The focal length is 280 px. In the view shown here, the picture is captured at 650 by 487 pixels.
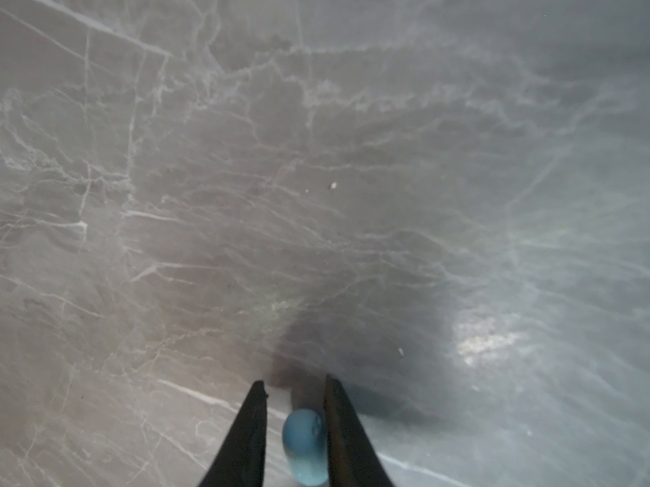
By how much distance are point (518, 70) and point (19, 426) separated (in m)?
0.257

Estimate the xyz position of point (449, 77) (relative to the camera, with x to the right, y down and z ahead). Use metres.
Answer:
(0.031, -0.039, 0.073)

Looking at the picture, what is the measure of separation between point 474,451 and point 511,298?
48mm

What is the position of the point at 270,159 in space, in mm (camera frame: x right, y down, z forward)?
(-17, -24, 85)

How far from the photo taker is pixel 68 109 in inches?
3.64

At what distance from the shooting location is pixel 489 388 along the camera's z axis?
0.294ft

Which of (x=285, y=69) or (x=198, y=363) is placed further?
(x=198, y=363)

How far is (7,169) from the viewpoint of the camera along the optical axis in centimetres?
10.3

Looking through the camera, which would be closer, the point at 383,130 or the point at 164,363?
the point at 383,130

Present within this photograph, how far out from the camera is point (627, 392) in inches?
3.29

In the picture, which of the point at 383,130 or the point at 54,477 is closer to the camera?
the point at 383,130

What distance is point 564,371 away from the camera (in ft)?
0.279

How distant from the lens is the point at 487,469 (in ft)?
0.313

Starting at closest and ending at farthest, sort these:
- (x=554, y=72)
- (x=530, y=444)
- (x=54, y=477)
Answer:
1. (x=554, y=72)
2. (x=530, y=444)
3. (x=54, y=477)

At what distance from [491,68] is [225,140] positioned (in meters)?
0.073

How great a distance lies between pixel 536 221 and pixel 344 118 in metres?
0.055

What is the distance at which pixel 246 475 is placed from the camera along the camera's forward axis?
0.212 feet

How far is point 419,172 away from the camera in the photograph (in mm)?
79

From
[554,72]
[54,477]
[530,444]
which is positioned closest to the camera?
[554,72]

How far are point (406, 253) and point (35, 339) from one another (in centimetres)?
17.0

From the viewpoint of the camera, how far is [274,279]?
0.306ft

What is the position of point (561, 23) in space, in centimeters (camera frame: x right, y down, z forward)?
(5.2, -4.6, 6.8)

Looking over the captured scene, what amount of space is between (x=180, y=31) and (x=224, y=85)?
0.021m
